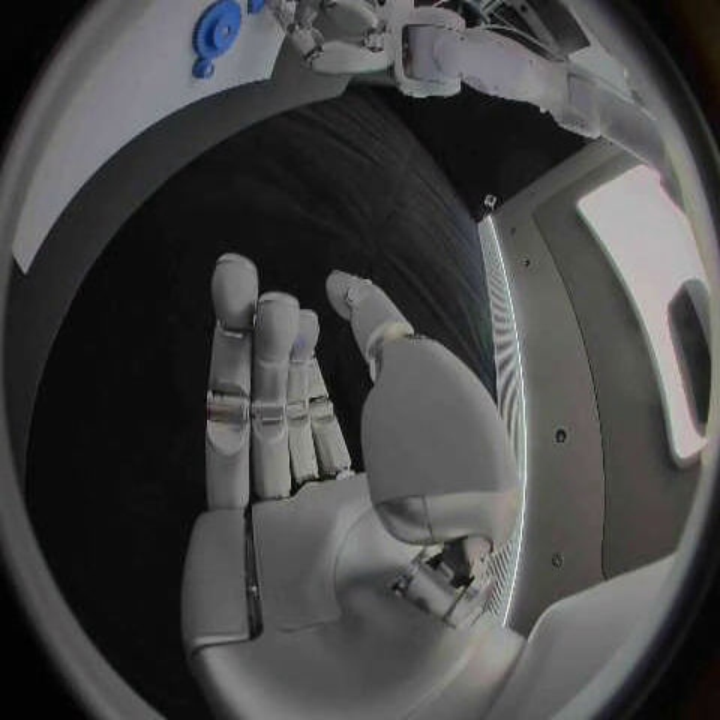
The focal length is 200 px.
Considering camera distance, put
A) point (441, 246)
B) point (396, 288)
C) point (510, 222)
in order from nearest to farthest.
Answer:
point (396, 288) → point (441, 246) → point (510, 222)

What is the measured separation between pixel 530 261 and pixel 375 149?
175.8 cm

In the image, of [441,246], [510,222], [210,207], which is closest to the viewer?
[210,207]

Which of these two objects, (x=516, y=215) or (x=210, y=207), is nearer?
(x=210, y=207)

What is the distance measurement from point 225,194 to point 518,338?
221.8 centimetres

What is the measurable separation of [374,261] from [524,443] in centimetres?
151.7

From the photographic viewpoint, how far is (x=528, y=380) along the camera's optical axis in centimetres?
131.1

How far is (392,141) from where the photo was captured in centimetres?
137.9

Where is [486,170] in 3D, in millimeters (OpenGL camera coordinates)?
(1759, 2020, -1896)

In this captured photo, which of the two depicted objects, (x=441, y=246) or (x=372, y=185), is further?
(x=441, y=246)

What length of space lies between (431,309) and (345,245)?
0.588 meters

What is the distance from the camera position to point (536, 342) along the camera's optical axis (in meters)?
1.323

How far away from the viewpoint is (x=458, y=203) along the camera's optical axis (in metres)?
2.051

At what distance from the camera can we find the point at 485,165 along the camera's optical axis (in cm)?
186.3

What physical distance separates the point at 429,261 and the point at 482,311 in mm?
795

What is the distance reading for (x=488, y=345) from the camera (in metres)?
1.541

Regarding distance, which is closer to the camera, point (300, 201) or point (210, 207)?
point (210, 207)

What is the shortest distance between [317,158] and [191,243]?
71.7cm

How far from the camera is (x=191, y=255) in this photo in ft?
1.520

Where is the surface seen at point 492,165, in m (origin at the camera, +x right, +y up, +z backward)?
(1.809, 2.035, -1.809)

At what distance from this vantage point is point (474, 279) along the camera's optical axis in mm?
1696

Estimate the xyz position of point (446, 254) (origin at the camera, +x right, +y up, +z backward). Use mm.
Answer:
(726, 668, -1423)

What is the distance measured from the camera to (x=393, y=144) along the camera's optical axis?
1.381m
